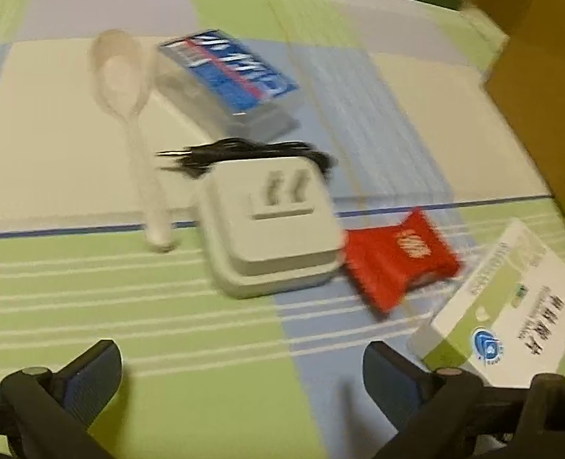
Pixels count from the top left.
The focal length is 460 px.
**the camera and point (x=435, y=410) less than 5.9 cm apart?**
no

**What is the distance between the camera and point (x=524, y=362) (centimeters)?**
approximately 19.8 cm

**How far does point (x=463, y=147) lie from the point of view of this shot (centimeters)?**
approximately 33.9 cm

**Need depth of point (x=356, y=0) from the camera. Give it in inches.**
approximately 18.0 in

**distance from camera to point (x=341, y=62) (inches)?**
approximately 14.2 in

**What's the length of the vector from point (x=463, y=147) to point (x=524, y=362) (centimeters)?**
approximately 19.1 cm

